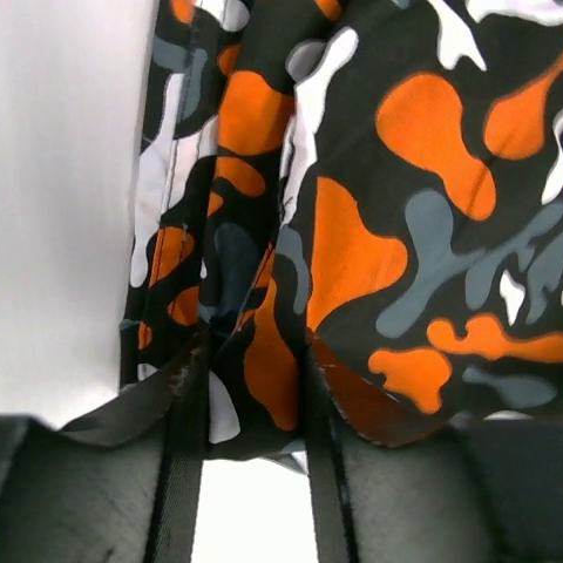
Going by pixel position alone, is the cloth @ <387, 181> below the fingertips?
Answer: no
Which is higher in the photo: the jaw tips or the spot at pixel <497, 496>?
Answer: the jaw tips
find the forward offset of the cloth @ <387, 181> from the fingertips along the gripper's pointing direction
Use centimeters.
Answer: 4.0 cm
